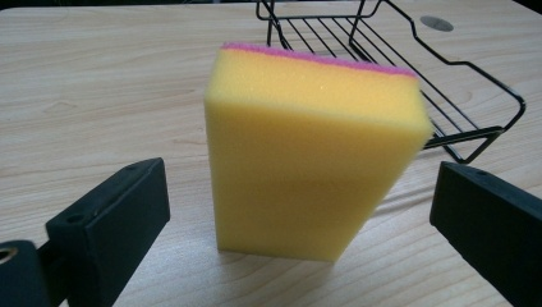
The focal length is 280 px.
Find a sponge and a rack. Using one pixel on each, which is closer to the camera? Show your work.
Sponge: at (321, 128), depth ≈ 8.5 cm
Rack: at (353, 36), depth ≈ 33.8 cm
Depths: 8.5 < 33.8
Closer to the camera: sponge
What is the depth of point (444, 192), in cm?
8.8
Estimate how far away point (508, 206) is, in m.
0.067
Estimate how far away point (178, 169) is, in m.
0.192
